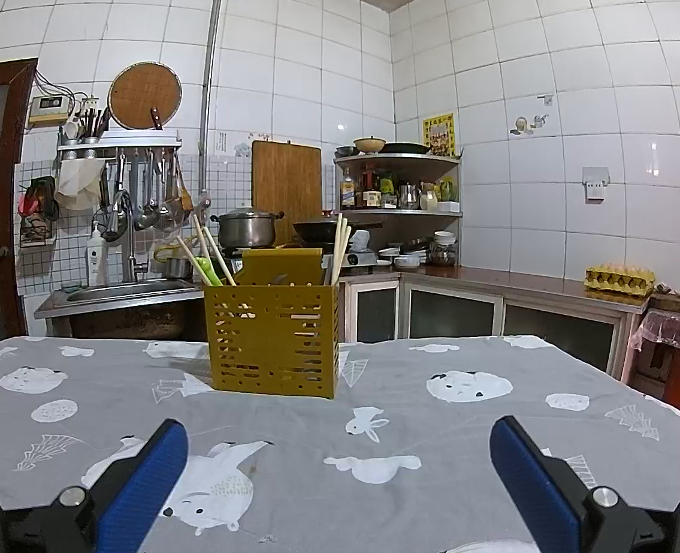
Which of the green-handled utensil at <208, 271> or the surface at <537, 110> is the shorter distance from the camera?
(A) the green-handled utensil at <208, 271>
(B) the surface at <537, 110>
(A) the green-handled utensil at <208, 271>
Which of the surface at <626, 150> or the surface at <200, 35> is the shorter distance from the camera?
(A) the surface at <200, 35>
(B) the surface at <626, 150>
(B) the surface at <626, 150>
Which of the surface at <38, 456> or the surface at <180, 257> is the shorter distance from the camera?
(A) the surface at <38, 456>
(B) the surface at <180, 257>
(A) the surface at <38, 456>
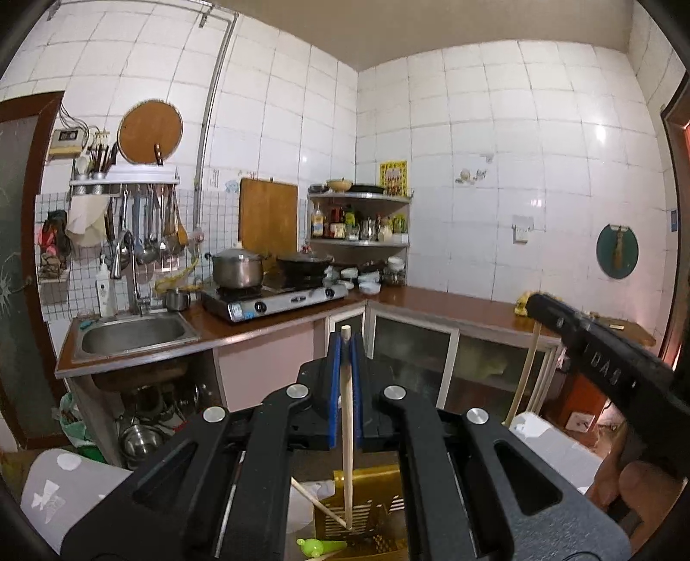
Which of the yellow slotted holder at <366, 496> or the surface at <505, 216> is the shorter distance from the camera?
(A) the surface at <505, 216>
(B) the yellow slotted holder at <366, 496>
(B) the yellow slotted holder at <366, 496>
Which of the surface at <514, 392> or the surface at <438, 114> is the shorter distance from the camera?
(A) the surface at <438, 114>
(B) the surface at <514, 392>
(B) the surface at <514, 392>
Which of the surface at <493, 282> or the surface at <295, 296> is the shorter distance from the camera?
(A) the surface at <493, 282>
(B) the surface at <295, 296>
(B) the surface at <295, 296>
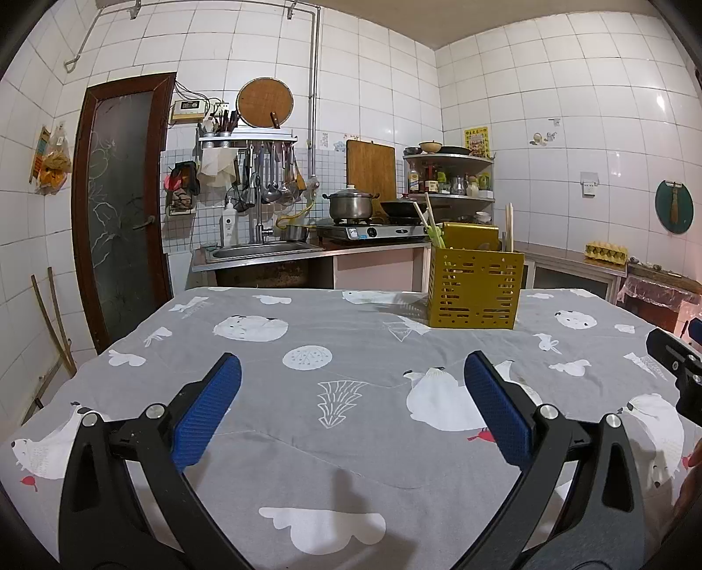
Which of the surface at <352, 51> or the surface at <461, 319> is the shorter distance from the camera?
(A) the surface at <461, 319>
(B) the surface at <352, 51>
(A) the surface at <461, 319>
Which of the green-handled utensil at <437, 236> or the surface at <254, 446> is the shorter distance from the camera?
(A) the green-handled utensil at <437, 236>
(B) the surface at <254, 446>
(B) the surface at <254, 446>
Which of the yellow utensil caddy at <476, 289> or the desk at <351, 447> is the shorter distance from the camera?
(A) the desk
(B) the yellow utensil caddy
(A) the desk
